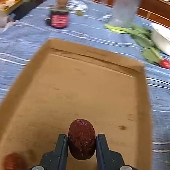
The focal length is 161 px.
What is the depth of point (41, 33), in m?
0.38
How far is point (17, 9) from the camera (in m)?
0.98
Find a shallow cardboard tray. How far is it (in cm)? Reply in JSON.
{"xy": [82, 88], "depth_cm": 28.7}
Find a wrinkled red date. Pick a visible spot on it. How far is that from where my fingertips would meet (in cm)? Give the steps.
Where the fingertips would meet: pixel (81, 138), depth ≈ 13.1 cm
Wrinkled red date: pixel (82, 139), depth ≈ 11.4 cm
Ahead = object depth − fingertip depth = 11.4 − 13.1 = -1.7 cm
Right of the fingertips ≈ 0.0 cm
Down from the fingertips ≈ -0.4 cm
Straight-line distance = √(ahead² + right² + down²) = √((-1.7)² + 0.0² + (-0.4)²) = 1.7 cm
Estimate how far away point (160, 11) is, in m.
0.84
